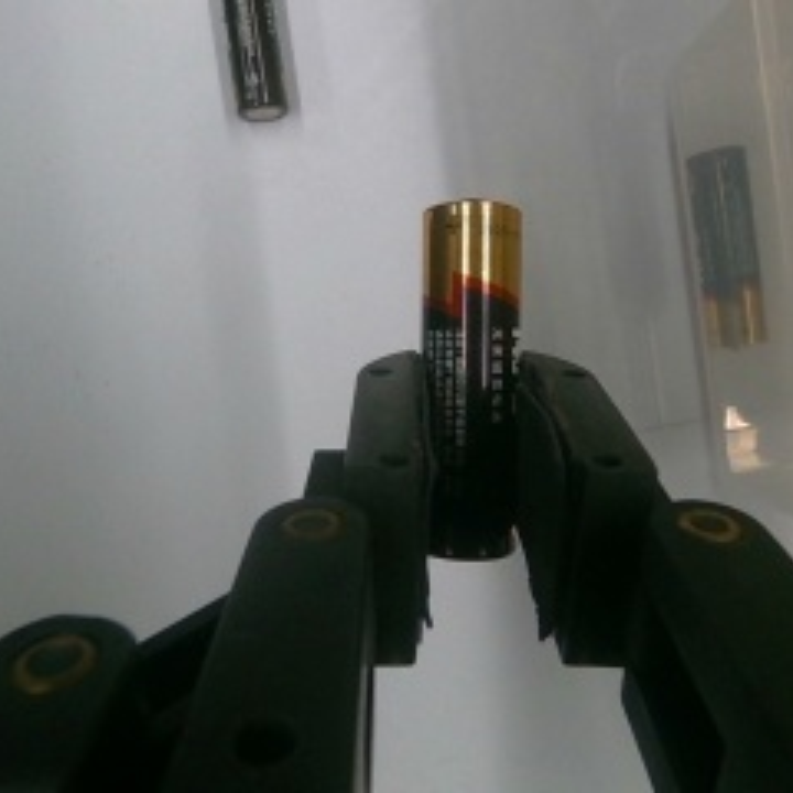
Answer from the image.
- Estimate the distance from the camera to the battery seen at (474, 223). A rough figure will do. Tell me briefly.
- It's 4 in away.
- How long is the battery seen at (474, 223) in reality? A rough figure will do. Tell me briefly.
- Roughly 2 in at its longest.
